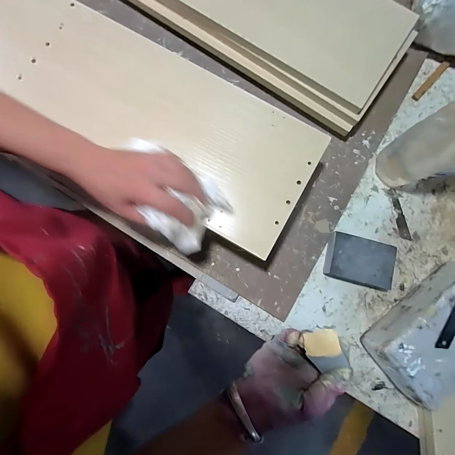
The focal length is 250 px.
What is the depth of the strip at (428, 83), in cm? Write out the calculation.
Edge pixels: (448, 61), (413, 100)
Actual size ≈ 9.7 cm
Size in the image = √((448 − 413)² + (100 − 61)²) = 52 px
Depth = focal length × actual size / size in the image = 250 × 9.7 / 52 = 46.6 cm
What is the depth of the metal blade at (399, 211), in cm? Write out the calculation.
Edge pixels: (390, 189), (407, 240)
Actual size ≈ 9.3 cm
Size in the image = √((407 − 390)² + (240 − 189)²) = 54 px
Depth = focal length × actual size / size in the image = 250 × 9.3 / 54 = 43.1 cm
